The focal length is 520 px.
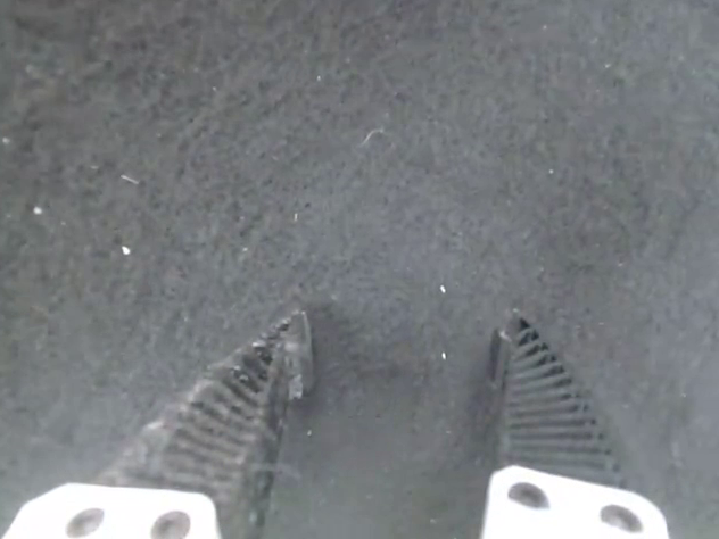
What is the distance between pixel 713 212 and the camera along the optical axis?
14.9 centimetres

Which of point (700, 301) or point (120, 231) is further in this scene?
point (700, 301)

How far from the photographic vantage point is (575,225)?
14.1cm

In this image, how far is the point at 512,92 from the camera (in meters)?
0.131

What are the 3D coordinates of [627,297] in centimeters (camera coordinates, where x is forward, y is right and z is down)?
(14.8, 7.6, 0.8)

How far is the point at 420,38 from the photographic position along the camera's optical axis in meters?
0.124

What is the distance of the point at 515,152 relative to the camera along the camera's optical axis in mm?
134

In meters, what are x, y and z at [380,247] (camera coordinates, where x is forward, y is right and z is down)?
(0.129, 0.005, -0.006)

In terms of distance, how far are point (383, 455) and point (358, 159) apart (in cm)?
7.8

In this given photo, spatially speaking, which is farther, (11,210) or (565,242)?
(565,242)

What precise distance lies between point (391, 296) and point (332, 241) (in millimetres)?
21

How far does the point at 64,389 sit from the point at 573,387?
0.110 meters

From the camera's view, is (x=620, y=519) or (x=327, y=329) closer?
(x=620, y=519)

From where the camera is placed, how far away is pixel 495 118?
0.431ft

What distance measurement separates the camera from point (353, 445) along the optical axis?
136mm

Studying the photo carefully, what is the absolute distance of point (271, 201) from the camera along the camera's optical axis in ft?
0.398

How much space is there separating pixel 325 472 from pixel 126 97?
10.2 cm

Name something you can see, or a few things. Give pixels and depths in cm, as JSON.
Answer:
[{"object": "desk", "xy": [336, 133], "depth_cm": 12.3}]
